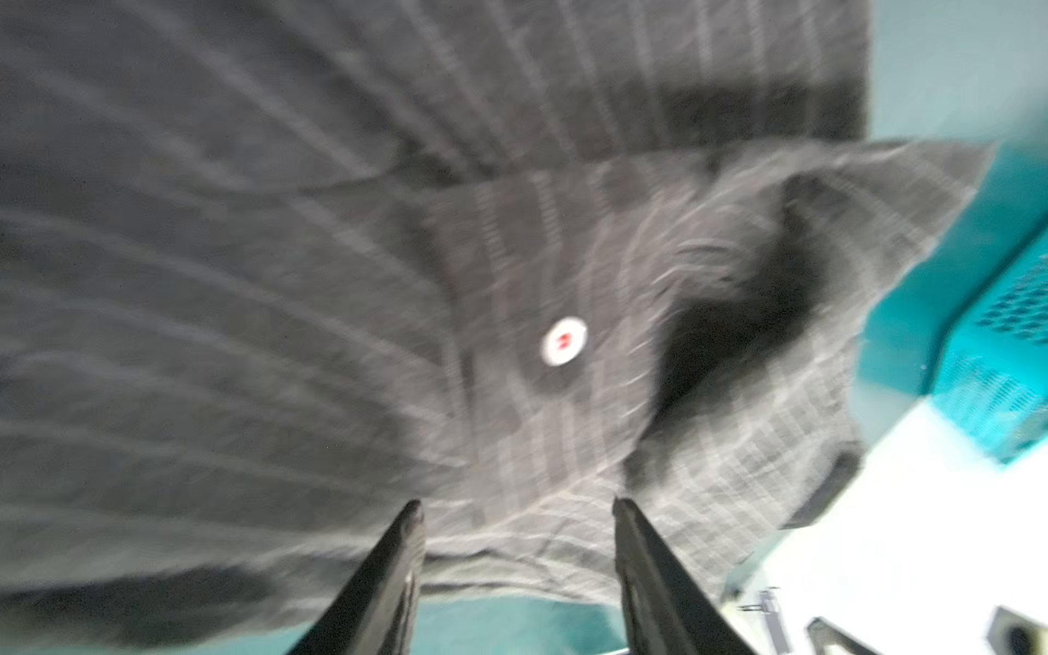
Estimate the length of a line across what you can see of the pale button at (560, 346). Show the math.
Physical size ≈ 1.5 cm
Edges: (546, 363), (582, 321)
Apparent size = √((582 − 546)² + (363 − 321)²) = 55 px
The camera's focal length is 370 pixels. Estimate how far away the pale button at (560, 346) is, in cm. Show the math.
Depth = focal length × physical size ÷ apparent size = 370 × 1.5 ÷ 55 = 10.1 cm
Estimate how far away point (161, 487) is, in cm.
7.2
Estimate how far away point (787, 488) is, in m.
0.228
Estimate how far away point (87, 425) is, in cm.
6.4
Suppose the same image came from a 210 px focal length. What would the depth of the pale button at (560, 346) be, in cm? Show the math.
Depth = focal length × physical size ÷ apparent size = 210 × 1.5 ÷ 55 = 5.7 cm
